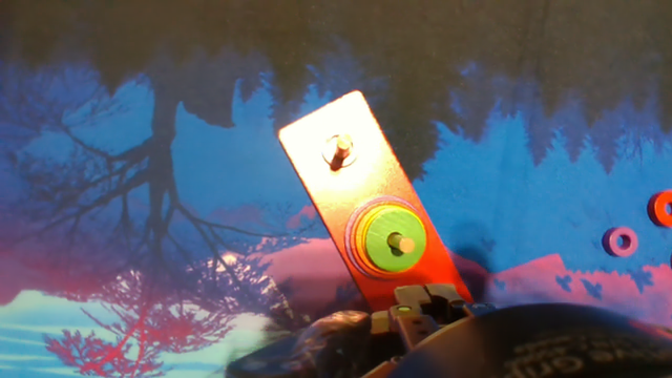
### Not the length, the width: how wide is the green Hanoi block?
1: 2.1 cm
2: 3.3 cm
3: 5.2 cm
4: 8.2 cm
2

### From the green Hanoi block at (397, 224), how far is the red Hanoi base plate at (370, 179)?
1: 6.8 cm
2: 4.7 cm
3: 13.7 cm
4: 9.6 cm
2

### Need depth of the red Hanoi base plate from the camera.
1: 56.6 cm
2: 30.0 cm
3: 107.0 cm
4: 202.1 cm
2

